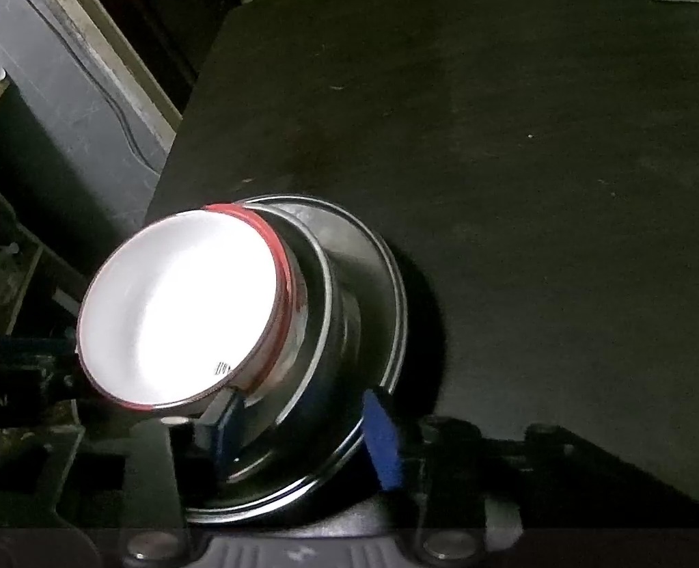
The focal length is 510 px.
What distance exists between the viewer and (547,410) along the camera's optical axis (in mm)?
188

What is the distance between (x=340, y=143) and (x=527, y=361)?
0.183 metres

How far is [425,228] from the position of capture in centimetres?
25.6

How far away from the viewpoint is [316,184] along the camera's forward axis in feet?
0.983

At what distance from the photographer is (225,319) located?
0.531ft

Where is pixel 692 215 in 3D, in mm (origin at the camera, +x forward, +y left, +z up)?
(207, -170, 32)

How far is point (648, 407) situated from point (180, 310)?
0.183 m

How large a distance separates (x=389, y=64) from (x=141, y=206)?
95.3 centimetres

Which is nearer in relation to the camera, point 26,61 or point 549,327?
point 549,327

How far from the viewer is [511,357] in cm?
20.5

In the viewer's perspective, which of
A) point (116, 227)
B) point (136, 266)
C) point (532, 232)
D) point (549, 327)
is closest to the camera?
point (136, 266)

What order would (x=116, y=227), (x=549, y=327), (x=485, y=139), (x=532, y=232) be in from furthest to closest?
(x=116, y=227)
(x=485, y=139)
(x=532, y=232)
(x=549, y=327)

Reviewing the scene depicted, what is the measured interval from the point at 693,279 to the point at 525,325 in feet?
0.276

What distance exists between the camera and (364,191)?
0.931 feet

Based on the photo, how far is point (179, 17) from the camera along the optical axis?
1464mm

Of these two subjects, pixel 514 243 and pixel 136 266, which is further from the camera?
pixel 514 243

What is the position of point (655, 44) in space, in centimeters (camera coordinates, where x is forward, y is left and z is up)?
(27.5, -21.4, 16.2)

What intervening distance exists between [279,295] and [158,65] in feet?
3.162

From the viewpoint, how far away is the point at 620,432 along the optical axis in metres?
0.173

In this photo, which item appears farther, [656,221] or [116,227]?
[116,227]

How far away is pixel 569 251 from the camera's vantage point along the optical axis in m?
0.222

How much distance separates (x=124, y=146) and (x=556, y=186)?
964 millimetres

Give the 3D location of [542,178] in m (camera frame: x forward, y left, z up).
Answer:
(0.249, -0.101, 0.054)
